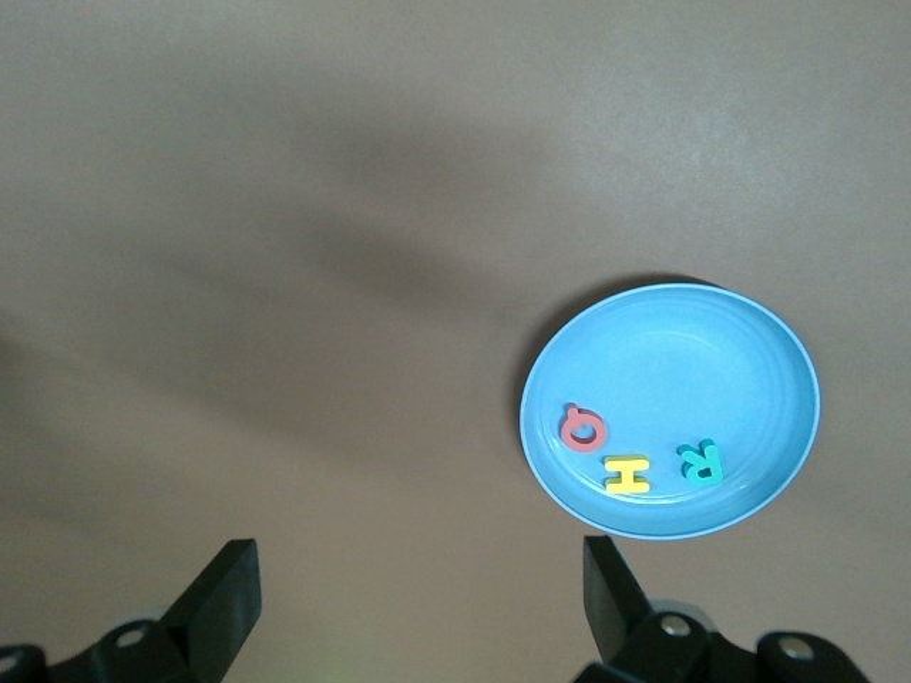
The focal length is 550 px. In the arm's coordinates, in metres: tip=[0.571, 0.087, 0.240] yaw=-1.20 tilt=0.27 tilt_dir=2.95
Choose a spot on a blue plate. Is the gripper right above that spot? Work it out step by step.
Blue plate: at (675, 376)
Going straight down, the gripper lands at: (489, 312)
Offset right in the picture ≈ 0.131 m
Offset up in the picture ≈ -0.042 m
Picture right, in the arm's axes = (cos(yaw), sin(yaw)) = (cos(-1.20), sin(-1.20)) = (0.362, -0.932)
Picture up, in the arm's axes = (-sin(yaw), cos(yaw)) = (0.932, 0.362)
Move = offset right * picture right + offset up * picture up = 0.131 * (0.362, -0.932) + (-0.042) * (0.932, 0.362) = (0.008, -0.137) m
Goal = tip + move = (0.571, 0.087) + (0.008, -0.137) = (0.579, -0.050) m
Length of the move = sqrt(0.008^2 + (-0.137)^2) = 0.137 m
Lined up (within 0.02 m)? 0.137 >= 0.02, so no
